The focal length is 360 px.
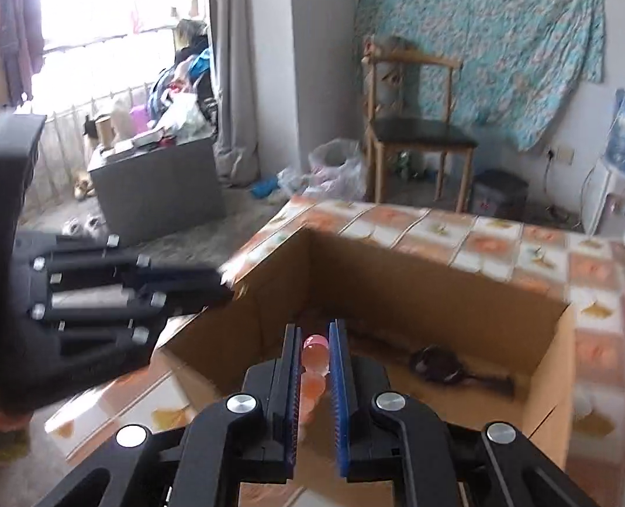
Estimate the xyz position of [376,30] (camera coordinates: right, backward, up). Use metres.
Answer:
(0.364, -1.726, 1.256)

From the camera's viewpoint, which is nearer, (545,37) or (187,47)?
(545,37)

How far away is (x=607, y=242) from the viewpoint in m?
0.540

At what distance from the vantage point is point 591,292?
0.438 m

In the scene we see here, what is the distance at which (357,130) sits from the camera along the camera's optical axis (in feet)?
6.702

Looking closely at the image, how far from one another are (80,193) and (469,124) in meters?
2.363

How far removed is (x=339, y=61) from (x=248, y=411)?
2.027 metres

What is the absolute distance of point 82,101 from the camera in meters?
1.942

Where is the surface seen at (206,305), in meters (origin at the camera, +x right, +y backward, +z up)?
(-0.062, -0.204, -0.031)

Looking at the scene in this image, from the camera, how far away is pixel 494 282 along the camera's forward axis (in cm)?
31.9

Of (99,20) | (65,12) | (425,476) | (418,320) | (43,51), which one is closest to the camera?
(425,476)

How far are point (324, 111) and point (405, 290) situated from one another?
1639mm

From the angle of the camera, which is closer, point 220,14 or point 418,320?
point 418,320

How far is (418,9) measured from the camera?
1533 mm

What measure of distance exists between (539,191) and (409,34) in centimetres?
110.8

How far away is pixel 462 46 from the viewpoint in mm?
1524

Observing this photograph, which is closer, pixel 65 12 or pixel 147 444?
pixel 147 444

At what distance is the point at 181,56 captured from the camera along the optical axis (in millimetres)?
1859

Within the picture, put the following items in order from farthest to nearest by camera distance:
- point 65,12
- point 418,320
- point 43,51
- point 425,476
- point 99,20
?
point 99,20 → point 65,12 → point 43,51 → point 418,320 → point 425,476

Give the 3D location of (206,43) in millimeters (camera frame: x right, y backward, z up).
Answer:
(-627, -1801, 1241)

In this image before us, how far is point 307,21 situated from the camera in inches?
57.87

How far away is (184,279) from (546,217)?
6.330ft

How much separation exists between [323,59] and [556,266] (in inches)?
62.16
